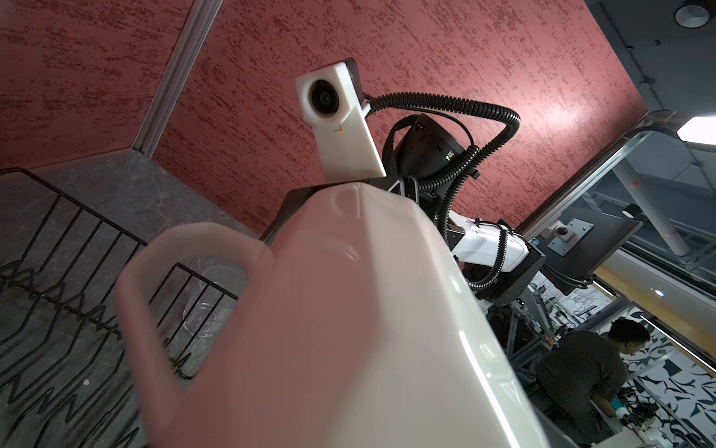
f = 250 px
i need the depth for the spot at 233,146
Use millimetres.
~697 millimetres
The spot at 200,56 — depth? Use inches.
~24.1 inches
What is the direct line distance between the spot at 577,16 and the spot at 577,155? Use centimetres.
~32.9 centimetres
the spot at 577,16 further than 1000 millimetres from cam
no
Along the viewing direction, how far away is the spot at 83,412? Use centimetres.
~28.4 centimetres
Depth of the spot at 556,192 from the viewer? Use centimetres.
~77.1 centimetres
